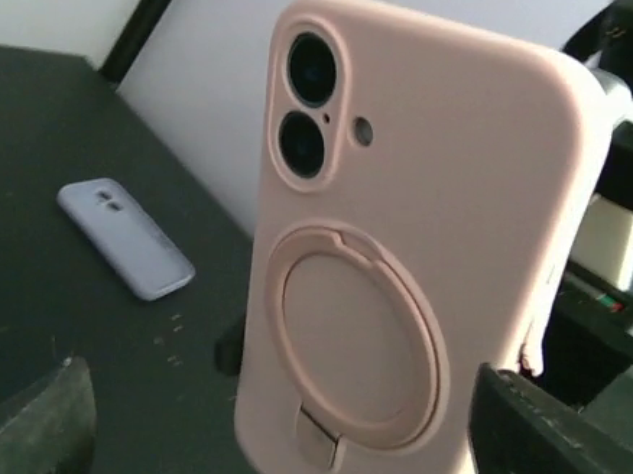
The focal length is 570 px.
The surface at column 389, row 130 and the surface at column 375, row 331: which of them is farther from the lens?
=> The surface at column 375, row 331.
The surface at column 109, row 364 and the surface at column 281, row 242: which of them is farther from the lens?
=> The surface at column 109, row 364.
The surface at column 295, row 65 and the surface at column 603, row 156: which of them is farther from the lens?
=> The surface at column 295, row 65.
